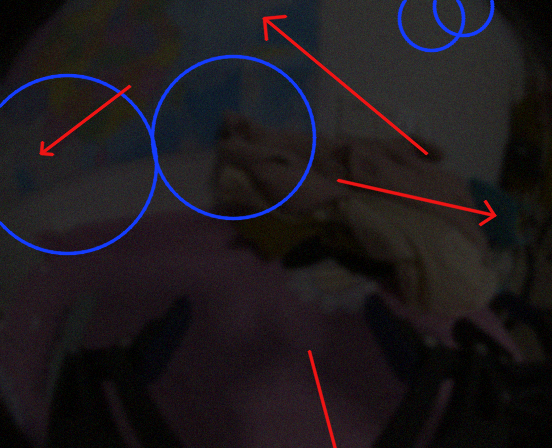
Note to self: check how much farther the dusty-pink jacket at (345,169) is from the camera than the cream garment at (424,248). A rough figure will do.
Around 96 millimeters
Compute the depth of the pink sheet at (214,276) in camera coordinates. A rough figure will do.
Around 303 millimeters
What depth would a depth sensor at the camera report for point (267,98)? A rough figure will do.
Around 311 millimeters
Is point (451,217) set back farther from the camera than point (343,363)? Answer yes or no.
Yes
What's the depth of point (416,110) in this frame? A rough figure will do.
Around 351 millimeters
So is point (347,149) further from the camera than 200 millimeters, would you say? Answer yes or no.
Yes
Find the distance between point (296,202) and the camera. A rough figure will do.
Around 263 millimeters
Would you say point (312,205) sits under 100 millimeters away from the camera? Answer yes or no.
No
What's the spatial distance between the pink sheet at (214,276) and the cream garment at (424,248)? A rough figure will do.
Around 294 millimeters
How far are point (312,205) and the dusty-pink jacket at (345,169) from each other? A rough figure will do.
Around 103 millimeters
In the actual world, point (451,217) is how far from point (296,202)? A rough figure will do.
Around 256 millimeters
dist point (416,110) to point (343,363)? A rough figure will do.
Around 534 millimeters
